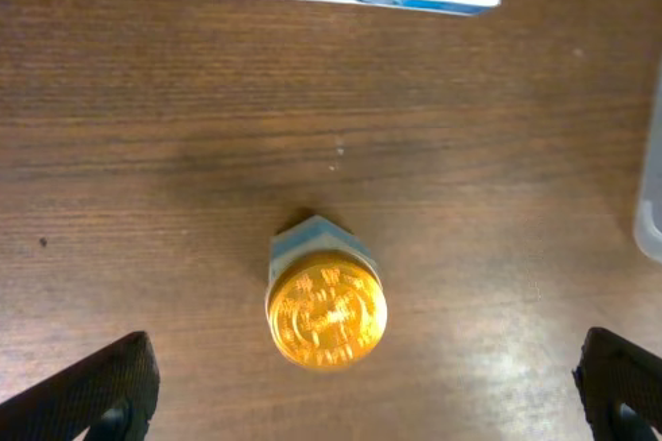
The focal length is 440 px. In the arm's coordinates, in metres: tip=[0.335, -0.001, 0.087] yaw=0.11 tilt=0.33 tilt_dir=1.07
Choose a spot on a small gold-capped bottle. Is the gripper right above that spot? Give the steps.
Small gold-capped bottle: pixel (326, 313)
Going straight down, the gripper lands at: (340, 275)
Gap right in the picture ≈ -0.004 m
Gap up in the picture ≈ -0.013 m
Picture right, in the arm's axes = (cos(yaw), sin(yaw)) = (cos(0.11), sin(0.11)) = (0.994, 0.110)
Picture up, in the arm's axes = (-sin(yaw), cos(yaw)) = (-0.110, 0.994)
Move = gap right · picture right + gap up · picture up = -0.004 · (0.994, 0.110) + (-0.013) · (-0.110, 0.994) = (-0.003, -0.013) m
New position = tip + move = (0.335, -0.001) + (-0.003, -0.013) = (0.332, -0.014) m
Length of the move = √((-0.003)² + (-0.013)²) = 0.013 m
Lined up (within 0.02 m)? 0.013 < 0.02, so yes
